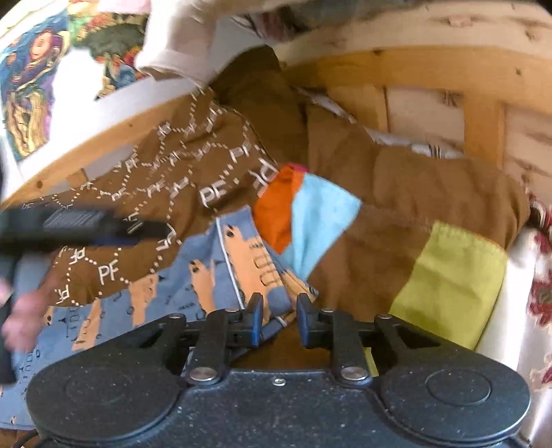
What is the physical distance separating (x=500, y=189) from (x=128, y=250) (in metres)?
0.367

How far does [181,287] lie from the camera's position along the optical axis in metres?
0.226

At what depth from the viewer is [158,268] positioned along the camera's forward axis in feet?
0.906

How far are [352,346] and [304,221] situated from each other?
13.5 centimetres

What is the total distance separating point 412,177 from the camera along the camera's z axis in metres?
0.148

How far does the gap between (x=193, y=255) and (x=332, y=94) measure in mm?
349

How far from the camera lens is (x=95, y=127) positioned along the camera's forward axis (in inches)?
18.57

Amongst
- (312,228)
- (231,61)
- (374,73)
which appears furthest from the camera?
(231,61)

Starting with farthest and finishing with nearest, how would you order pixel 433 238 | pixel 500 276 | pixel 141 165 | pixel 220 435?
pixel 141 165 > pixel 433 238 > pixel 500 276 > pixel 220 435

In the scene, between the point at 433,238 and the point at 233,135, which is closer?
the point at 433,238

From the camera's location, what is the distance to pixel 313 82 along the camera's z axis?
0.412 m

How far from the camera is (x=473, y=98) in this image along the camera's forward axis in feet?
0.588

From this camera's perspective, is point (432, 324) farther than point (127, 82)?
No

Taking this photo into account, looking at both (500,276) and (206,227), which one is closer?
(500,276)

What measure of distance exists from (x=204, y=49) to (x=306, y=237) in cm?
30.9

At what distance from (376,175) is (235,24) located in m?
0.600

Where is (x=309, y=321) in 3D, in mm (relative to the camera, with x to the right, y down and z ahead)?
(11, 33, 98)

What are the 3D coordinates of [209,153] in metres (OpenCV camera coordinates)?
(-0.089, -0.106, 0.306)

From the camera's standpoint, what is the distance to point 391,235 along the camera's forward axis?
13.8cm

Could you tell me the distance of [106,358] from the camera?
0.053 m

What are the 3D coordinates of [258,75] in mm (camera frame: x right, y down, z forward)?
(-36, -266, 362)

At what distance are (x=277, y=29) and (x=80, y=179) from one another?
0.546 metres

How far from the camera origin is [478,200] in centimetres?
10.4
